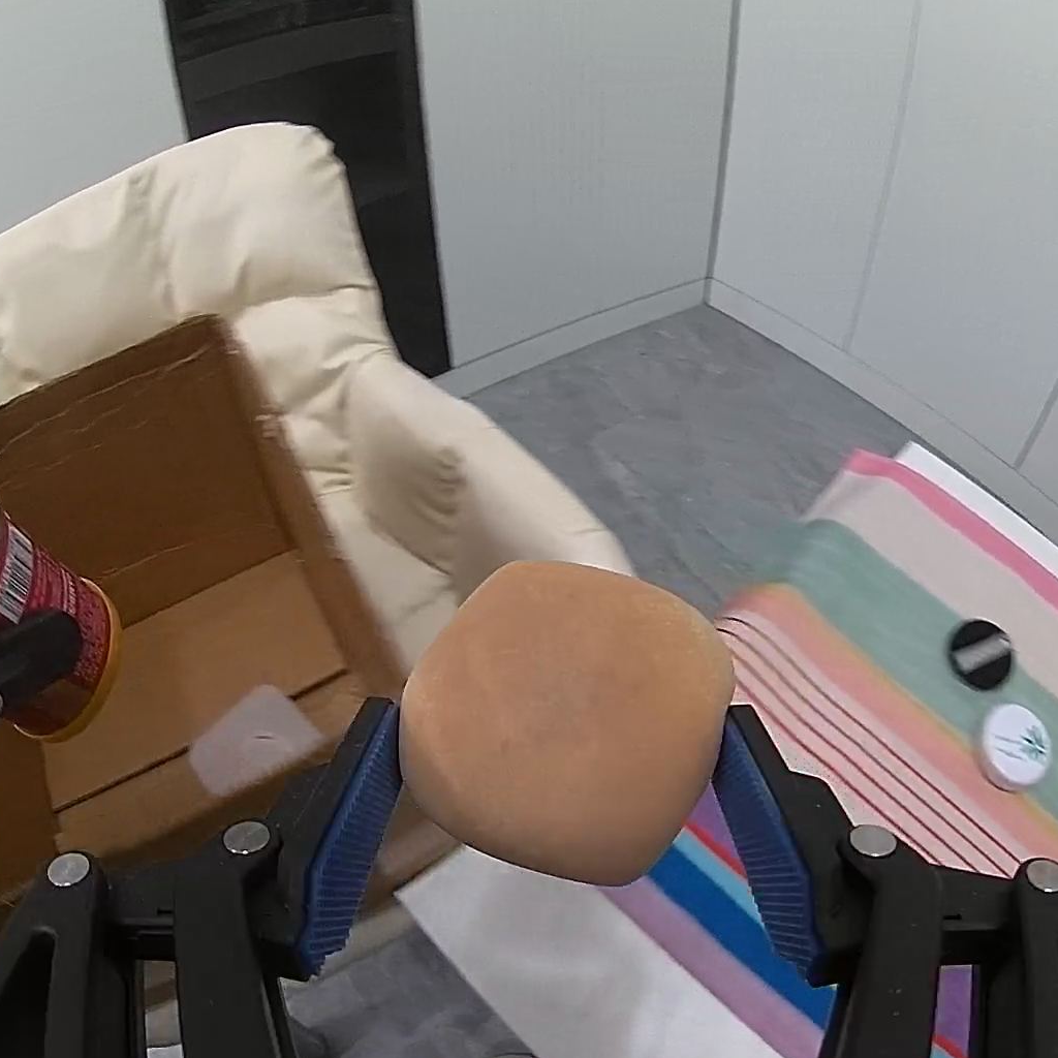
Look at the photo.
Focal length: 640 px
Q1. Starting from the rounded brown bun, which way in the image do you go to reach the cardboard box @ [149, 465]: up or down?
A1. up

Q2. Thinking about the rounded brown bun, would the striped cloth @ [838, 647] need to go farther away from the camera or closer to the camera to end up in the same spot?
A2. closer

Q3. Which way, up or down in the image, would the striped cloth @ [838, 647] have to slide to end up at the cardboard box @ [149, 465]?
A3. up

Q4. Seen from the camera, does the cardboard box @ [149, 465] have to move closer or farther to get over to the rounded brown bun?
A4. closer

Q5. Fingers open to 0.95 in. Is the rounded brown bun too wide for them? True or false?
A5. True

